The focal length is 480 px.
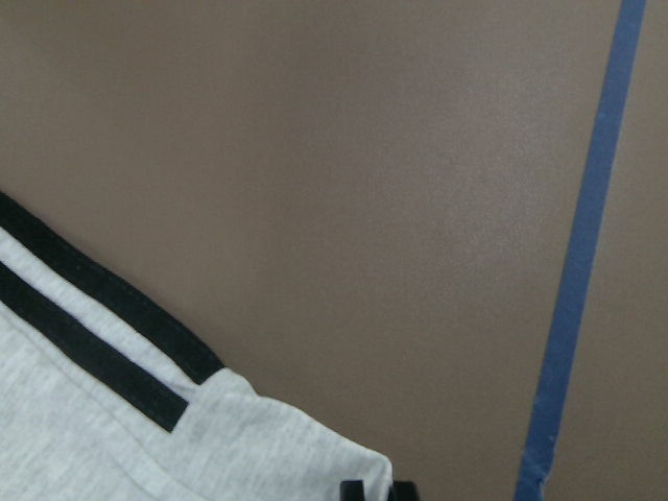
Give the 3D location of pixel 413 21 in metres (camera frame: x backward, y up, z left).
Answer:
(-0.210, 0.099, -0.034)

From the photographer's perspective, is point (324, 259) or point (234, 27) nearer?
point (324, 259)

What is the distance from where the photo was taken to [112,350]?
0.176 metres

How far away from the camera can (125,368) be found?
6.84 inches

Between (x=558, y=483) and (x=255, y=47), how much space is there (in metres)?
0.205

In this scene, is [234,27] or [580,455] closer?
[580,455]

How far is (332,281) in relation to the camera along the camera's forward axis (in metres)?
0.182

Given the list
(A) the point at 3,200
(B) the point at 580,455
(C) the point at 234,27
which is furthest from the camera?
(C) the point at 234,27

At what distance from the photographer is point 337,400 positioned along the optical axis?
0.171 meters

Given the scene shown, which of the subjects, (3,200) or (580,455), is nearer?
(580,455)

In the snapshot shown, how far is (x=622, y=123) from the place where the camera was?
0.640 ft

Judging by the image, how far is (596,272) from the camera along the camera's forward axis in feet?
0.591

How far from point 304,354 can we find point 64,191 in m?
0.117

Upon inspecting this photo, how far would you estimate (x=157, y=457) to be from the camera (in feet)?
0.543

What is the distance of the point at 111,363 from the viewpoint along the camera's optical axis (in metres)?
0.174

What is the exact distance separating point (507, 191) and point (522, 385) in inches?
2.89

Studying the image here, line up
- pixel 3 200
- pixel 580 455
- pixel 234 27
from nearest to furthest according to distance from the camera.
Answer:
pixel 580 455 → pixel 3 200 → pixel 234 27

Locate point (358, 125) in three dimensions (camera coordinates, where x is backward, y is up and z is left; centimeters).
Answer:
(-19.8, 5.1, -1.0)

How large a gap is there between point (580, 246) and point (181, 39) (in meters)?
0.186

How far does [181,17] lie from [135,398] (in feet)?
0.529

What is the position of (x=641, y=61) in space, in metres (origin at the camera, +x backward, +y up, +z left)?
(-0.202, 0.079, -0.129)

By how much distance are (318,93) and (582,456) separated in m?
0.168

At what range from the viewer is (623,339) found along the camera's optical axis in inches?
6.84
